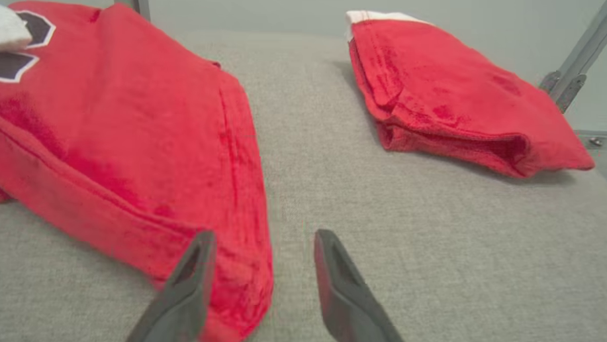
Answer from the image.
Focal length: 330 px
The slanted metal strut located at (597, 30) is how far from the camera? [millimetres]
769 millimetres
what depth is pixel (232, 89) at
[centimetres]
22.0 centimetres
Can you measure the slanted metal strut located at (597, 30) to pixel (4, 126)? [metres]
1.014 metres
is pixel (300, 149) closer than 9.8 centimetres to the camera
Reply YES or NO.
NO
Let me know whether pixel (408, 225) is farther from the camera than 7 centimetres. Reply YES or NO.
YES
